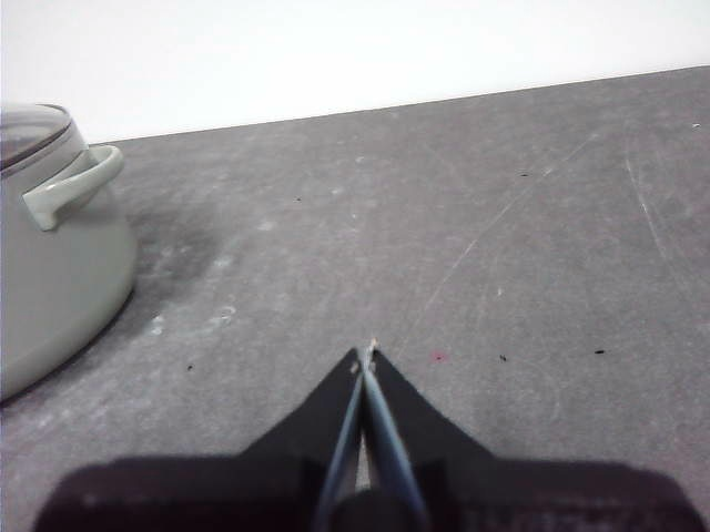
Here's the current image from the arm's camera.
distance camera to the point at (129,490): 0.052 meters
greater camera distance (the point at (490,34), the point at (308,345)): the point at (490,34)
the point at (20,200) to the point at (669,77) straight line: 0.732 meters
viewer distance to the point at (347,163): 0.578 meters
camera-to-point at (20,200) distance: 0.282 meters
estimated depth of the point at (669,77): 0.656 meters
